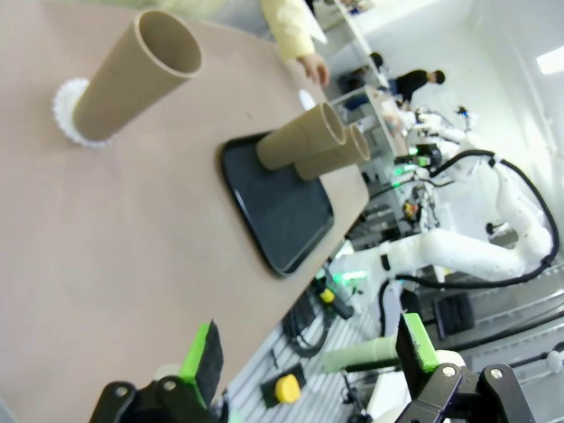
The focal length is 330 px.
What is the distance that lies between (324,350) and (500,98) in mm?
4881

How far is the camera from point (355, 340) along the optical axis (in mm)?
1050

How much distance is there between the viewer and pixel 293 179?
731 mm

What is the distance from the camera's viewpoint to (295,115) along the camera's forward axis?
859 mm

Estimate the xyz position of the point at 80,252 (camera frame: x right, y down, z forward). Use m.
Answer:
(-0.209, 0.043, 0.296)

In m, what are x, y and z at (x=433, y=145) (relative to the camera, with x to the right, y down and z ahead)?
(0.499, -0.218, 0.991)

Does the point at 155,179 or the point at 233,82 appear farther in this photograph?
the point at 233,82

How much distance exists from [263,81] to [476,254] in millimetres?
782

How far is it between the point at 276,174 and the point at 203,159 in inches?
7.99

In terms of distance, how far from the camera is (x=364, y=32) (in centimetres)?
308.5

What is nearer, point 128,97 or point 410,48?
point 128,97

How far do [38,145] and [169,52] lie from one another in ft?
0.579

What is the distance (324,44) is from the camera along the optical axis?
329.2 centimetres

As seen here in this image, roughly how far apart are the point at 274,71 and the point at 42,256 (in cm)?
76.5

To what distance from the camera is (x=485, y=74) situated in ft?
12.971

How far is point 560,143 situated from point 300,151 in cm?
437.9

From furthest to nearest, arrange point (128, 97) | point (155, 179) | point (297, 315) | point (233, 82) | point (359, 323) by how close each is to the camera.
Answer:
point (359, 323)
point (297, 315)
point (233, 82)
point (155, 179)
point (128, 97)

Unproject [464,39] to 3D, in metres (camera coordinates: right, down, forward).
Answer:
(2.721, -2.579, 3.904)

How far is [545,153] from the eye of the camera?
3.485 metres

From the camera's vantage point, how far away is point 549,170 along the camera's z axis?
351.8 centimetres

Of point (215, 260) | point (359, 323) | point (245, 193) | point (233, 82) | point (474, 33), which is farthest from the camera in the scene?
point (474, 33)

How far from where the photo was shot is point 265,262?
54.9 cm

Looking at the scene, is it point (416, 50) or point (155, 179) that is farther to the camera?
point (416, 50)
